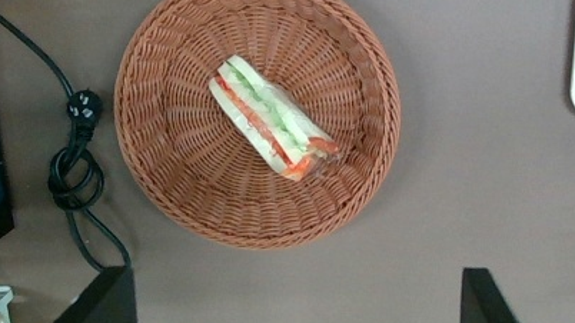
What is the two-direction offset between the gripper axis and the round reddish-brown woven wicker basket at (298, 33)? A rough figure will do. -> Left by 3 cm, then up by 5 cm
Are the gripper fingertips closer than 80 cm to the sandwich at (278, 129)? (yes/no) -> Yes
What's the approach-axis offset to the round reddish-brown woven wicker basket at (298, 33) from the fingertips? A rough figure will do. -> 44 cm
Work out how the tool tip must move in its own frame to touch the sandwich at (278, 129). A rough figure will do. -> Left by 5 cm, then down by 4 cm, then forward by 35 cm
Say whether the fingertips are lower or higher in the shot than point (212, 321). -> Higher
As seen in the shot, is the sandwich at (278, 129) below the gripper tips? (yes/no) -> No
